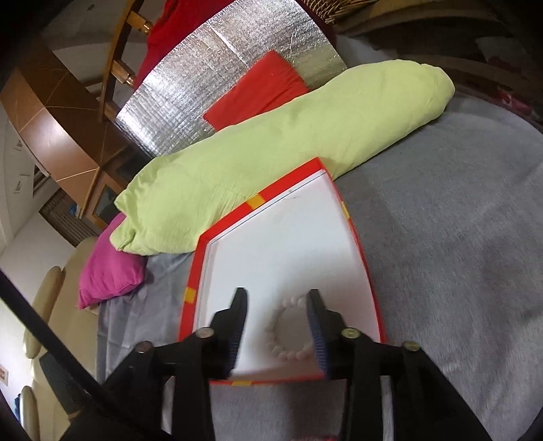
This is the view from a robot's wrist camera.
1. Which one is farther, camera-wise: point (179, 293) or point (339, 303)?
Point (179, 293).
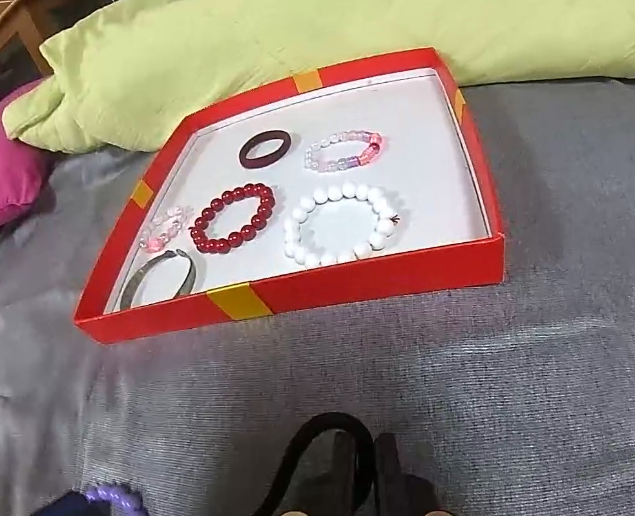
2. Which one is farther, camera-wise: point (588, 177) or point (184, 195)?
Point (184, 195).
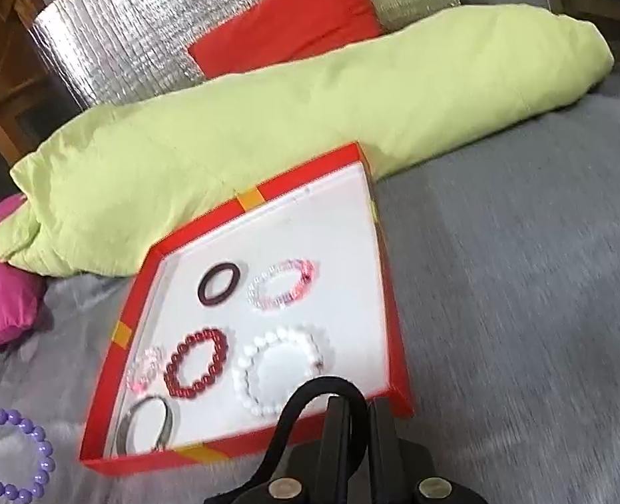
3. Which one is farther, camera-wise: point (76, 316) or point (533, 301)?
Point (76, 316).
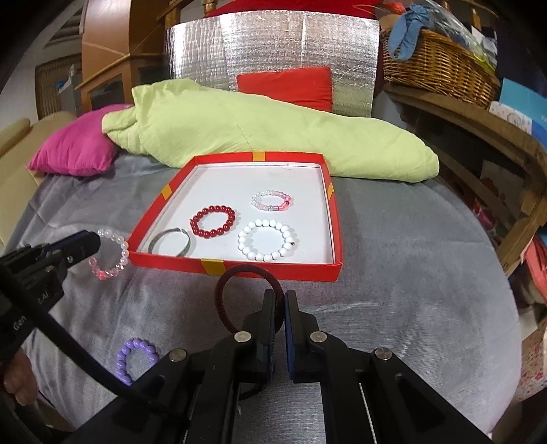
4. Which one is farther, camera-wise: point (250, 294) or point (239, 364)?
Point (250, 294).
